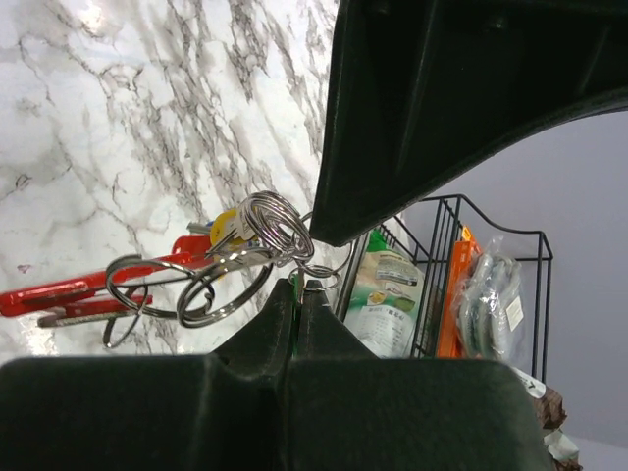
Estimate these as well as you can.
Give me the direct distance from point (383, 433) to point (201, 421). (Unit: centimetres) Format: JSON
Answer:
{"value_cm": 1.8}
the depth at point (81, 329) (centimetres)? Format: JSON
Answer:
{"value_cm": 32.5}
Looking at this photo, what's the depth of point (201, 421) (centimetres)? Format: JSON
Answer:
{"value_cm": 3.7}
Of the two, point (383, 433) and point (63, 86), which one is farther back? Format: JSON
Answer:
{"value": "point (63, 86)"}
